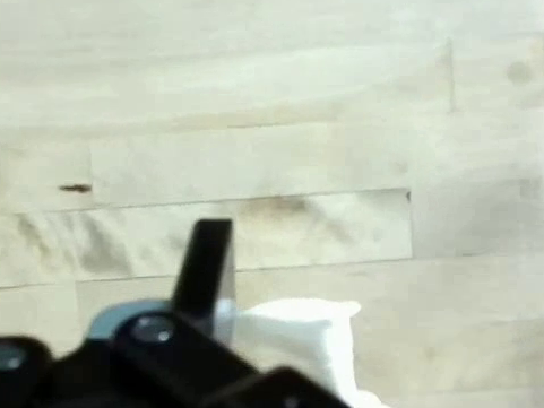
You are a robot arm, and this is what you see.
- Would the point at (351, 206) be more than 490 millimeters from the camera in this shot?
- No
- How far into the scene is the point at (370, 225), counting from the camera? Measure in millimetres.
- 269 millimeters
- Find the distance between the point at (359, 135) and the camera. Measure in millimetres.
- 263 millimeters
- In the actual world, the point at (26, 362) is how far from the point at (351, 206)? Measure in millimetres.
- 171 millimeters
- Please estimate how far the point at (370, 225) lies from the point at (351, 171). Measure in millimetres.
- 19 millimeters
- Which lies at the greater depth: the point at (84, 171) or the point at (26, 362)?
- The point at (84, 171)
